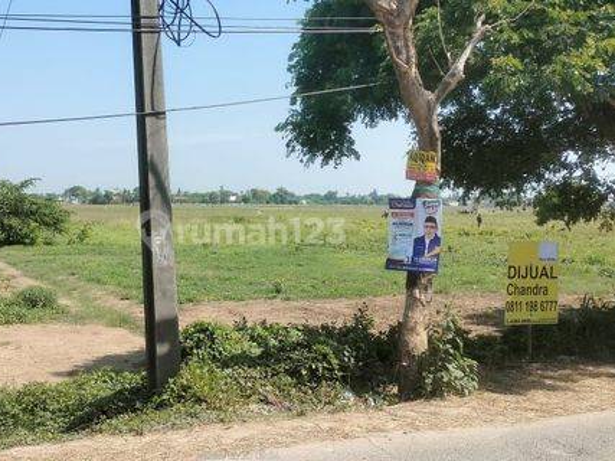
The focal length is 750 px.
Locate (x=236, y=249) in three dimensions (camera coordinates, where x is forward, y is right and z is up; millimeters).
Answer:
(34407, -3282, -902)

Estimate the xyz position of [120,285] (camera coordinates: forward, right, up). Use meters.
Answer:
(20.90, -5.34, -1.58)

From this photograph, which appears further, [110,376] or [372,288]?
[372,288]

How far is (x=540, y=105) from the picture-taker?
9.83 meters

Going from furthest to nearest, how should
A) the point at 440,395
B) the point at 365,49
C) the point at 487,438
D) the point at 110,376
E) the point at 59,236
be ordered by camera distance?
1. the point at 59,236
2. the point at 365,49
3. the point at 110,376
4. the point at 440,395
5. the point at 487,438

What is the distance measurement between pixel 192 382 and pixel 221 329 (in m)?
2.35

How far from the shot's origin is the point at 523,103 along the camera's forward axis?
10.1 m

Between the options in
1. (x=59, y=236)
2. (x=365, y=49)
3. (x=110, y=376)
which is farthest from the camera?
(x=59, y=236)

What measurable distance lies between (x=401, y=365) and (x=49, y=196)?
38.8 metres

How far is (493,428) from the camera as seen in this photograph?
6.44 m

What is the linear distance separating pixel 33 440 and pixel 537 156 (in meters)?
8.37

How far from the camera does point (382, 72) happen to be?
33.4ft

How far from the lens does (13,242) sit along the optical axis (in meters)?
39.4

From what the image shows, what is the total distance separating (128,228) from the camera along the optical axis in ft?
176

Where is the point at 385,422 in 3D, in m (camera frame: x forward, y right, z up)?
(6.48, 0.66, -1.65)

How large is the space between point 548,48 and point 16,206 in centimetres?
3560

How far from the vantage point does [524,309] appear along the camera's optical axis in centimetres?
976

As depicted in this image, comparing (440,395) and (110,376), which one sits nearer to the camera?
(440,395)

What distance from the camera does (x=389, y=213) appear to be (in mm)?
7858

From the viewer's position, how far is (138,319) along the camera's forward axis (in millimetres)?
15738

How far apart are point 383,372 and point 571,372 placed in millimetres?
2563

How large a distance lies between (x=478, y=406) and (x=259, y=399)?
2.08 meters

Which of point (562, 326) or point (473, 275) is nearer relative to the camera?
point (562, 326)
